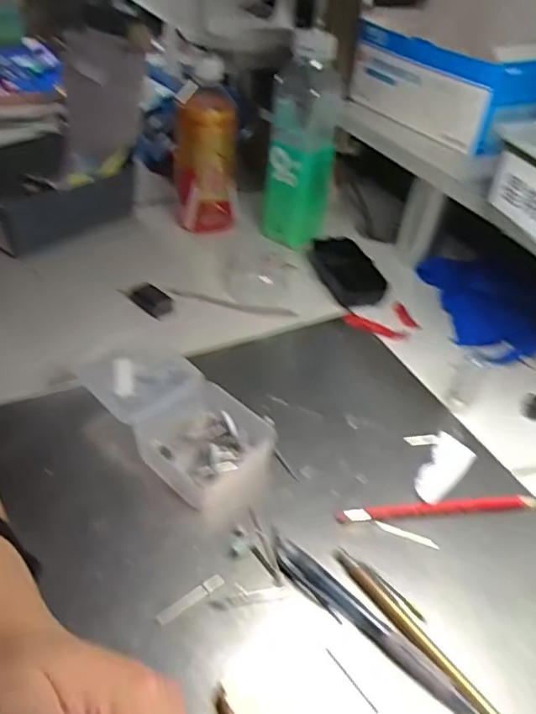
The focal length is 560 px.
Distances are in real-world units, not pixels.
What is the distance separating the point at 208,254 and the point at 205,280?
43 millimetres

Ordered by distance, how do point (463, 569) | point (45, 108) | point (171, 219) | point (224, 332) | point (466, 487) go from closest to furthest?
point (463, 569) → point (466, 487) → point (224, 332) → point (171, 219) → point (45, 108)

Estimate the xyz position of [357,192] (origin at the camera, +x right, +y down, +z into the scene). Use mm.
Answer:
(128, -234, 792)

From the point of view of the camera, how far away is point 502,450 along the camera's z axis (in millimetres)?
435

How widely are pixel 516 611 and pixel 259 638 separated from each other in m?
0.161

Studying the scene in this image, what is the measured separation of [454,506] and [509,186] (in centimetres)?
22.8

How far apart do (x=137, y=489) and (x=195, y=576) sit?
0.080 m

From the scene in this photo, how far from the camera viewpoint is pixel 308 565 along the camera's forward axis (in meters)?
0.333

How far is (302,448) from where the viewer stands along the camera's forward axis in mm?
407

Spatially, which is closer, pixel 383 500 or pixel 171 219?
pixel 383 500

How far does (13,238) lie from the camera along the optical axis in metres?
0.604

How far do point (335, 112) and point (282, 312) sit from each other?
0.712ft

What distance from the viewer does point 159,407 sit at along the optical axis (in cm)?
40.2

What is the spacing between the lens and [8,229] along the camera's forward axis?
0.596m

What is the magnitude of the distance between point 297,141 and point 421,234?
0.171 meters

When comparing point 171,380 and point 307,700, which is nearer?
point 307,700

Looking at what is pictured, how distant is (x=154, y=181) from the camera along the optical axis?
2.354 ft

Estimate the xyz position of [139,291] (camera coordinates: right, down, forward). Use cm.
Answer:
(-12.3, -6.3, 53.2)

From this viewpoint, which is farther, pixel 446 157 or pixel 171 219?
pixel 171 219

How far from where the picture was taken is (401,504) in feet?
1.248

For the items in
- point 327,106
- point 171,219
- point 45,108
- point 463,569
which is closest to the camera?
point 463,569

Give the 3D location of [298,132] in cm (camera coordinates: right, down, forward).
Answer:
(3.3, -24.3, 60.1)

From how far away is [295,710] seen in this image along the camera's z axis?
11.58 inches
